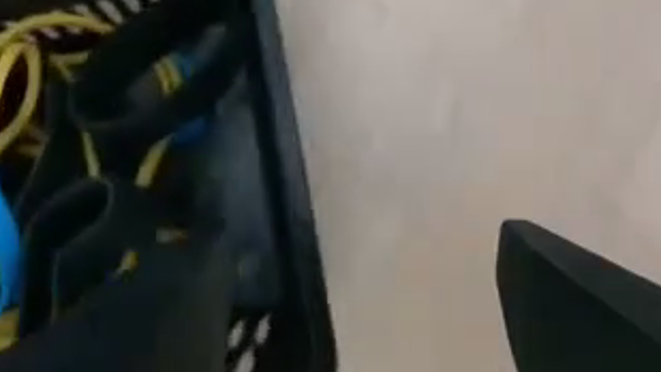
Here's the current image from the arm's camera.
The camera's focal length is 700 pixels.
I want the one farther from the camera, pixel column 610, row 287 or pixel column 362, row 114. Pixel column 362, row 114.
What is the distance between pixel column 163, row 180 and pixel column 362, row 114, measured point to point, in cm? 5.8 cm.
Where along the depth axis is pixel column 33, row 71, counting from the camera, in cm? 17.4 cm.
Check whether the distance from the camera to pixel column 22, row 45 is below 8.7 cm. No.
Find the depth of pixel column 163, row 180. (Unit: cm) 18.7 cm.
What's the range from the camera to pixel column 619, row 193, in cm? 18.6 cm.
